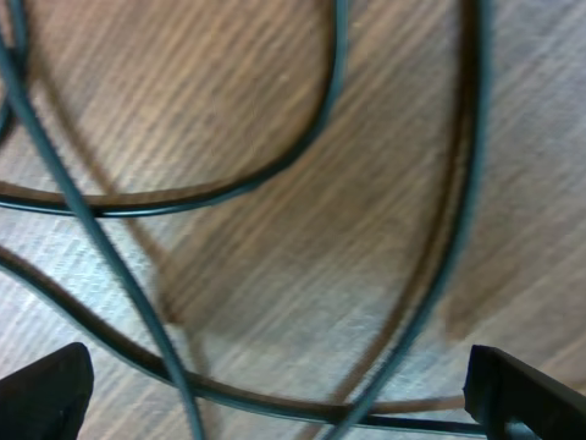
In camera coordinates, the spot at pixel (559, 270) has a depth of 10.0 centimeters.
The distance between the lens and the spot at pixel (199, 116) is 9.7 centimeters.
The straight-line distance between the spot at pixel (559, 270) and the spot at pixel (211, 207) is 9.0 centimeters.
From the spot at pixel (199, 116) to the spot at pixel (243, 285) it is 4.6 centimeters.
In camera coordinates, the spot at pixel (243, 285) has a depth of 10.8 centimeters.
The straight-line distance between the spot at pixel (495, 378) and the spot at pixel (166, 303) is 8.5 centimeters.
